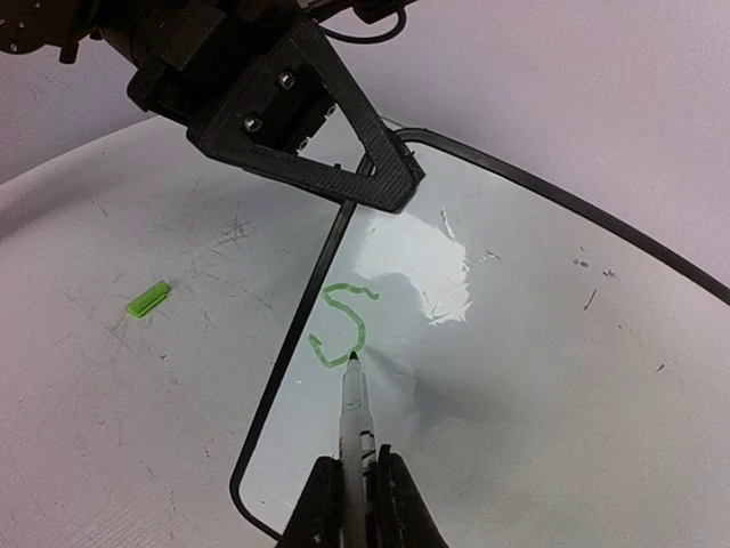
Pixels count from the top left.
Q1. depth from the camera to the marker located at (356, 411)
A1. 10.6 cm

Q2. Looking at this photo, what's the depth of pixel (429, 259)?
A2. 14.3 cm

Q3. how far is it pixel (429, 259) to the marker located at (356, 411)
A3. 6.3 cm

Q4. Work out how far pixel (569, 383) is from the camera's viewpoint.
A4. 13.1 cm

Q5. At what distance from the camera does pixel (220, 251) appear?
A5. 35.9 cm

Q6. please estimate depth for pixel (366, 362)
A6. 15.4 cm

